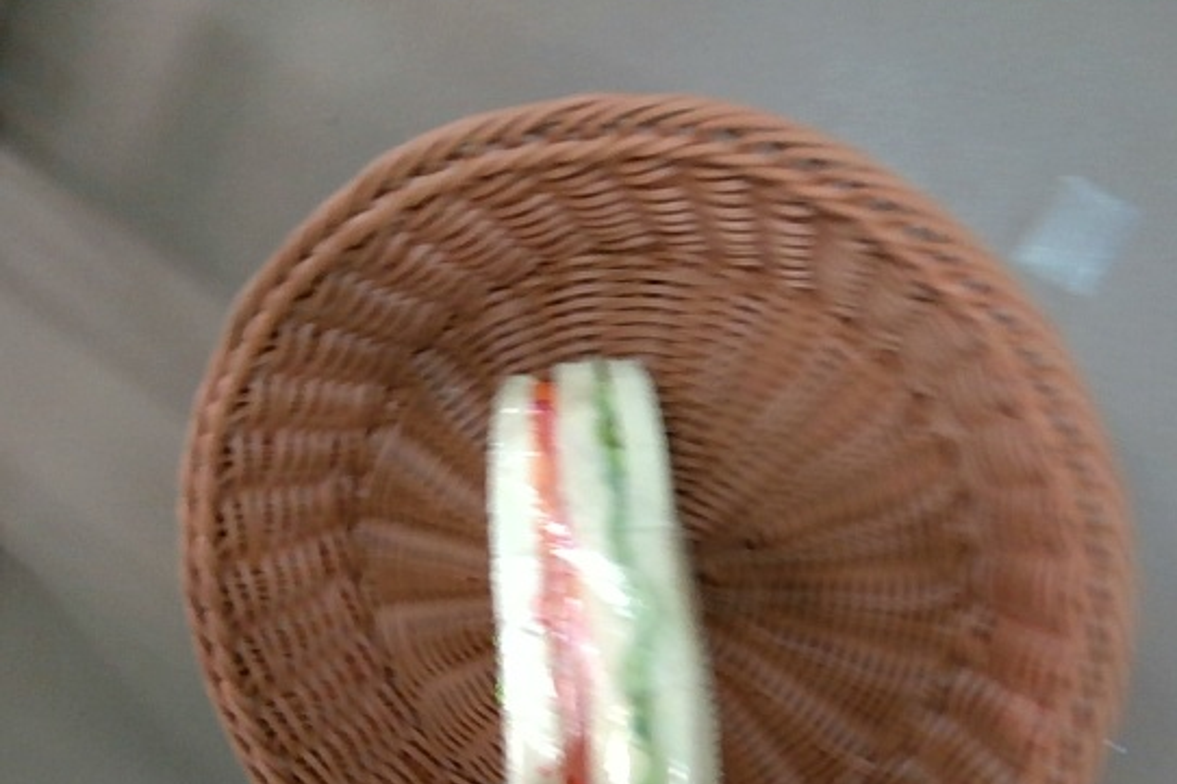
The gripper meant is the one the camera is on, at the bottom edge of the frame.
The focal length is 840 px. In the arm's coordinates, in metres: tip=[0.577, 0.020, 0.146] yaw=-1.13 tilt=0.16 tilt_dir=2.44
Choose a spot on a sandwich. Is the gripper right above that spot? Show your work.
Sandwich: pixel (591, 639)
Going straight down, the gripper lands at: (684, 655)
Gap right in the image ≈ -0.023 m
Gap up in the image ≈ 0.004 m
Image right, in the arm's axes = (cos(yaw), sin(yaw)) = (cos(-1.13), sin(-1.13)) = (0.427, -0.904)
Image up, in the arm's axes = (-sin(yaw), cos(yaw)) = (0.904, 0.427)
Move = gap right × image right + gap up × image up = -0.023 × (0.427, -0.904) + 0.004 × (0.904, 0.427) = (-0.006, 0.023) m
New position = tip + move = (0.577, 0.020) + (-0.006, 0.023) = (0.571, 0.043) m
Length of the move = √((-0.006)² + 0.023²) = 0.024 m
Lined up (within 0.02 m)? 0.024 ≥ 0.02, so no
